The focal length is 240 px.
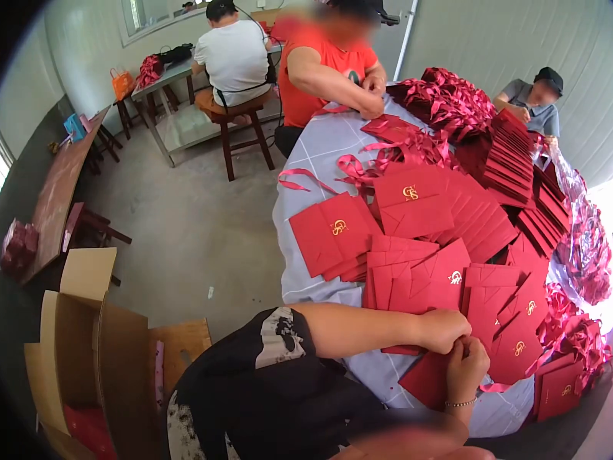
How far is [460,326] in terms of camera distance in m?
0.297

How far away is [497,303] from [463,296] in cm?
8.5

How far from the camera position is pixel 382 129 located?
0.626 metres

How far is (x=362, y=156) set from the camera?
602 millimetres

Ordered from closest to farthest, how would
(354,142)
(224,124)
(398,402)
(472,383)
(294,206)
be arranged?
(472,383) < (398,402) < (294,206) < (354,142) < (224,124)

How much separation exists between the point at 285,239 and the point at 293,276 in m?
0.085

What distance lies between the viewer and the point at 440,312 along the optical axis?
33.1 cm

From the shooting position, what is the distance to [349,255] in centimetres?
43.4

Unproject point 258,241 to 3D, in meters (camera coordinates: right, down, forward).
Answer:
(-0.293, 0.070, 1.420)

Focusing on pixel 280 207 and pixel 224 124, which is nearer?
pixel 280 207

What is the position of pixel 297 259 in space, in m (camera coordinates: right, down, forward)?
(-0.017, 0.058, 0.460)

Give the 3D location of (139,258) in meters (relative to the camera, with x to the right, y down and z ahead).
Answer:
(-1.282, 0.213, 1.462)

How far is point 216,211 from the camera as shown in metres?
1.503

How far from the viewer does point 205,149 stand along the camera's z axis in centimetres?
222.1

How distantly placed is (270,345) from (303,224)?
297mm

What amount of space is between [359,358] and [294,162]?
487mm

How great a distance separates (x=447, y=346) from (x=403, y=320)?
0.097m

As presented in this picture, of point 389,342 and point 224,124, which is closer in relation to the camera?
point 389,342

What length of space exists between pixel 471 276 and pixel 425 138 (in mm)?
417

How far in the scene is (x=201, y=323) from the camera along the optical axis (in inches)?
27.42

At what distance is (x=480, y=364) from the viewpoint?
25.7 centimetres

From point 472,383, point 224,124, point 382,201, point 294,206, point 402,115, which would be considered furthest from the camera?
point 224,124

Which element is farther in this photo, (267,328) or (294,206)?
(294,206)
